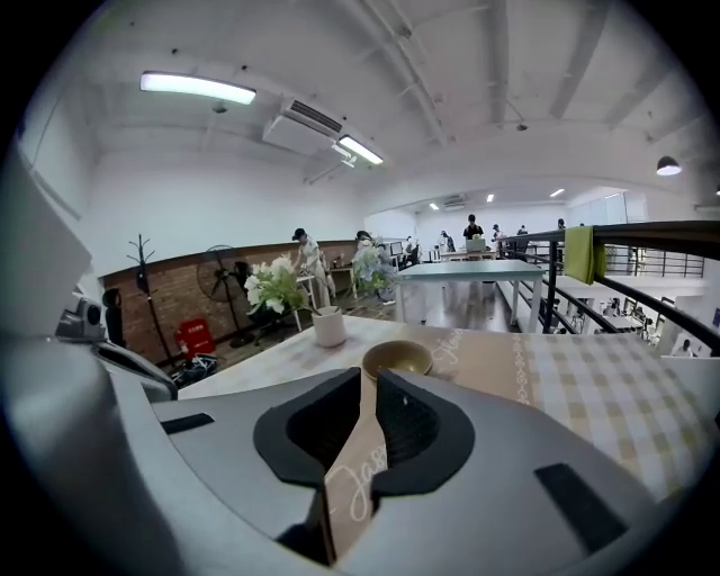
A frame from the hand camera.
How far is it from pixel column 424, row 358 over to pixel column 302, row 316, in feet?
9.1
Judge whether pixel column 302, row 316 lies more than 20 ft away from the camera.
no
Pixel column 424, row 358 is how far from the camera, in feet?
0.9
